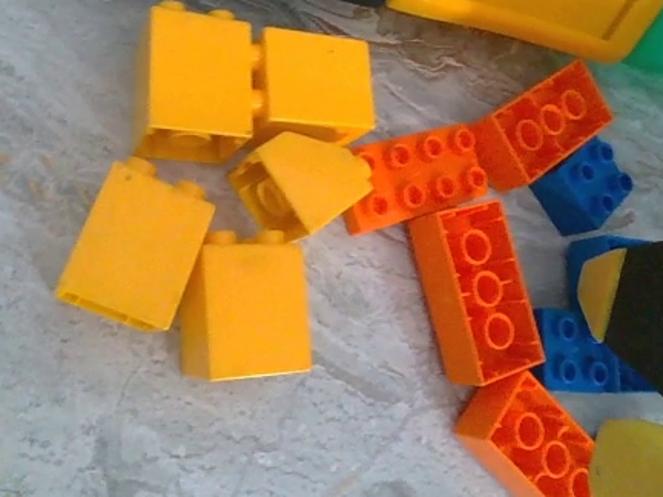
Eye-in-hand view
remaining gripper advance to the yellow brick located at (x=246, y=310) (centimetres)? 7.8 centimetres.
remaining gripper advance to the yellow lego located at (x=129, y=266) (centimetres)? 7.3 centimetres.
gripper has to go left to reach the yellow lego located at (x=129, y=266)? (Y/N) Y.
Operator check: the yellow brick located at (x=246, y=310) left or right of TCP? Left.
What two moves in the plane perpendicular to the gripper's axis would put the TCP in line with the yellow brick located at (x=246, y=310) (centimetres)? 1.3 centimetres to the left, 2.5 centimetres down.
